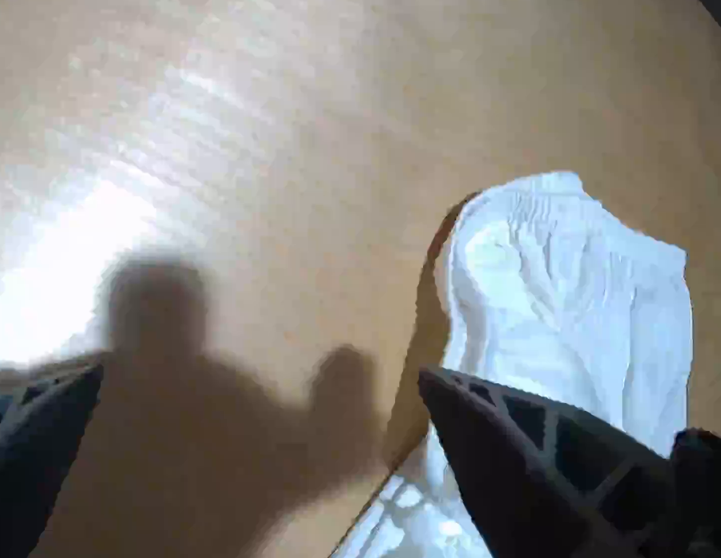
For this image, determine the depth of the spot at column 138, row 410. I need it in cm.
~15.5 cm.
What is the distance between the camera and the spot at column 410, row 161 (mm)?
~210 mm.
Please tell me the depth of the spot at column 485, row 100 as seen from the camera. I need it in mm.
~231 mm.
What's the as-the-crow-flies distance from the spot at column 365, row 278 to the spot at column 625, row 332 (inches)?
~5.7 in.
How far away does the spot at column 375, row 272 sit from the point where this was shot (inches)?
~7.8 in.
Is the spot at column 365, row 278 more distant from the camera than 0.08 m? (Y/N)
Y.
